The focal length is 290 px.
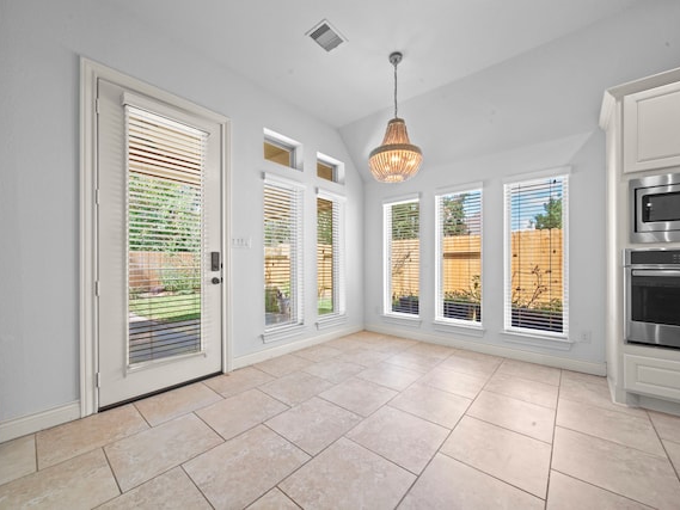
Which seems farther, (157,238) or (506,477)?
(157,238)

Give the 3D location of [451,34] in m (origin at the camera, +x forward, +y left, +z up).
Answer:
(2.53, -0.96, 1.92)

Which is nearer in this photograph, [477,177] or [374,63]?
[374,63]

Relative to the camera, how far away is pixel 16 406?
1877mm

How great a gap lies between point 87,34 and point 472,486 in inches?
152

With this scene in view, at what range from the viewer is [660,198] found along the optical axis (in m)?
2.21

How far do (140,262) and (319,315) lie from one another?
233cm

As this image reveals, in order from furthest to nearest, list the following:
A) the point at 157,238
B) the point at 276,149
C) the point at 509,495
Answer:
1. the point at 276,149
2. the point at 157,238
3. the point at 509,495

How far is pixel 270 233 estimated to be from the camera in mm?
3494

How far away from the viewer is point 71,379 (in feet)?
6.83

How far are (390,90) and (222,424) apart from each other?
366 cm

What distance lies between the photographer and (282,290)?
367cm

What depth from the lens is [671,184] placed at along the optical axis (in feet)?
7.08

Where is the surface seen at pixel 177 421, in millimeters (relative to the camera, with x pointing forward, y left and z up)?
(2085, 1164, -1190)

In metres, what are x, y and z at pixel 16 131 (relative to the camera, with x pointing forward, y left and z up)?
(1.90, 2.11, 0.80)

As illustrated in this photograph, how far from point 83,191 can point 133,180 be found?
1.15 ft

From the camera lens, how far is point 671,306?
2.16 m

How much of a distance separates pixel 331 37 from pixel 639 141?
2635mm

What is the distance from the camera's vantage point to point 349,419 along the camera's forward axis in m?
2.11

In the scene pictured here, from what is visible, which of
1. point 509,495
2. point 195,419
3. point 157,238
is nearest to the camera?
point 509,495

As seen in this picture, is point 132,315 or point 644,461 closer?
point 644,461

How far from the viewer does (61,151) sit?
2060mm

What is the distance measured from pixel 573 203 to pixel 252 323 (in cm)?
369
